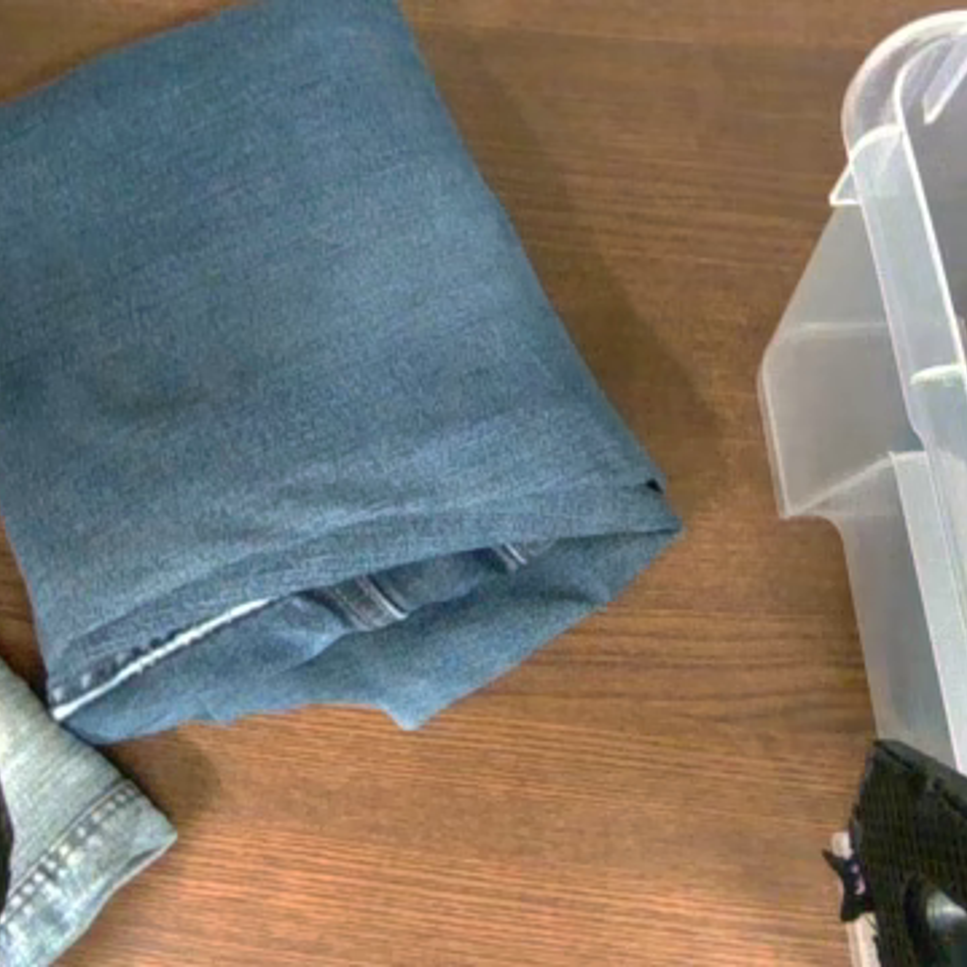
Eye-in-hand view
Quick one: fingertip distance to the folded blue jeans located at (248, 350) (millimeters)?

around 200 mm

